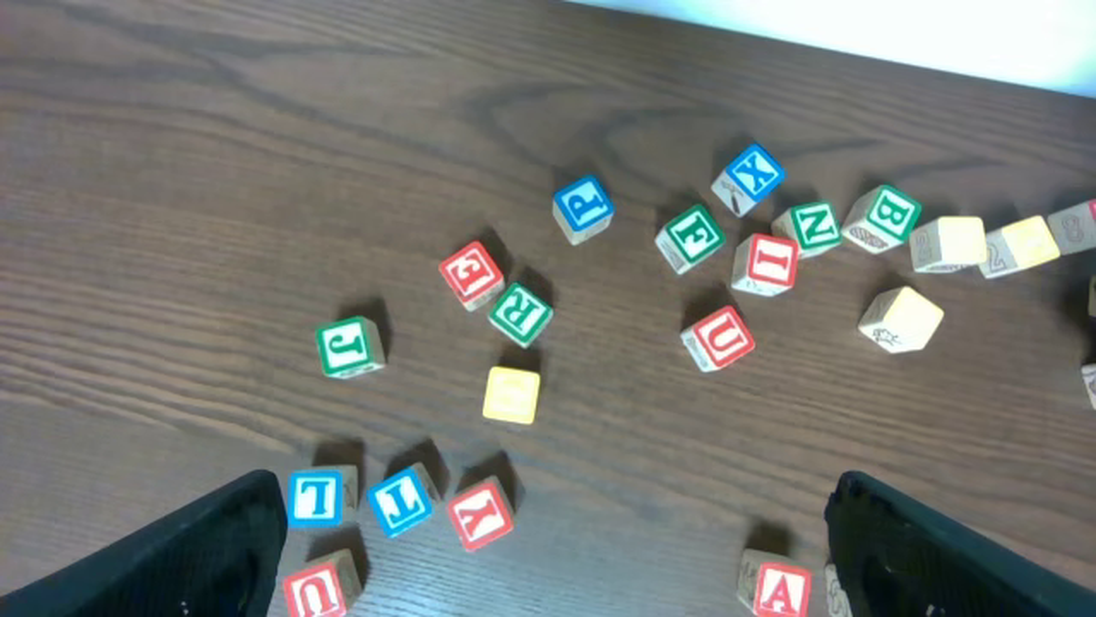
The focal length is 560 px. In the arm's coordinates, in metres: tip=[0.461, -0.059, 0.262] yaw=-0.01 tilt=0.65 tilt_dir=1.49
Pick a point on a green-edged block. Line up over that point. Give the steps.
Green-edged block: at (523, 314)
Where the gripper would land: (528, 441)
Gap right in the image ≈ -0.005 m
Gap up in the image ≈ 0.077 m
Image right, in the arm's axes = (cos(yaw), sin(yaw)) = (cos(-0.01), sin(-0.01)) = (1.000, -0.010)
Image up, in the arm's axes = (-sin(yaw), cos(yaw)) = (0.010, 1.000)
Move = gap right × image right + gap up × image up = -0.005 × (1.000, -0.010) + 0.077 × (0.010, 1.000) = (-0.004, 0.077) m
New position = tip + move = (0.461, -0.059) + (-0.004, 0.077) = (0.457, 0.018) m
Length of the move = √((-0.004)² + 0.077²) = 0.077 m
Lined up to begin with (within 0.02 m)? 0.077 ≥ 0.02, so no
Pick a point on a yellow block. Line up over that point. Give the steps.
Yellow block: at (511, 384)
Where the gripper would land: (528, 441)
Gap right in the image ≈ -0.011 m
Gap up in the image ≈ 0.035 m
Image right, in the arm's axes = (cos(yaw), sin(yaw)) = (cos(-0.01), sin(-0.01)) = (1.000, -0.010)
Image up, in the arm's axes = (-sin(yaw), cos(yaw)) = (0.010, 1.000)
Move = gap right × image right + gap up × image up = -0.011 × (1.000, -0.010) + 0.035 × (0.010, 1.000) = (-0.011, 0.035) m
New position = tip + move = (0.461, -0.059) + (-0.011, 0.035) = (0.450, -0.024) m
Length of the move = √((-0.011)² + 0.035²) = 0.037 m
Lined up to begin with (within 0.02 m)? 0.037 ≥ 0.02, so no
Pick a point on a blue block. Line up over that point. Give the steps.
Blue block: at (401, 503)
Where the gripper would land: (528, 441)
Gap right in the image ≈ -0.074 m
Gap up in the image ≈ -0.034 m
Image right, in the arm's axes = (cos(yaw), sin(yaw)) = (cos(-0.01), sin(-0.01)) = (1.000, -0.010)
Image up, in the arm's axes = (-sin(yaw), cos(yaw)) = (0.010, 1.000)
Move = gap right × image right + gap up × image up = -0.074 × (1.000, -0.010) + (-0.034) × (0.010, 1.000) = (-0.074, -0.033) m
New position = tip + move = (0.461, -0.059) + (-0.074, -0.033) = (0.387, -0.092) m
Length of the move = √((-0.074)² + (-0.033)²) = 0.081 m
Lined up to begin with (within 0.02 m)? 0.081 ≥ 0.02, so no
